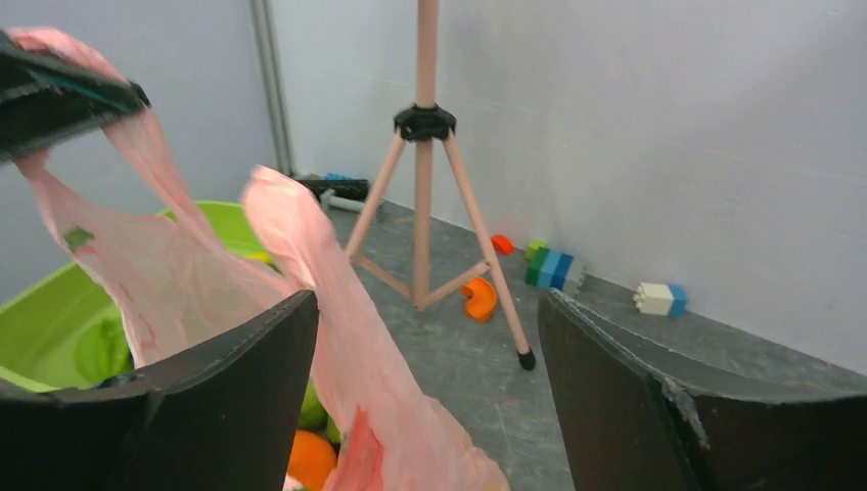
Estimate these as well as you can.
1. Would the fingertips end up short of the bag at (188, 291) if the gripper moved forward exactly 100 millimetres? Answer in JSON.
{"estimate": false}
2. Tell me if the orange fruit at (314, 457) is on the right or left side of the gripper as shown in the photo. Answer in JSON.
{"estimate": "left"}
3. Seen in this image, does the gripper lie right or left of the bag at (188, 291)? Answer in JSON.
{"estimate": "right"}
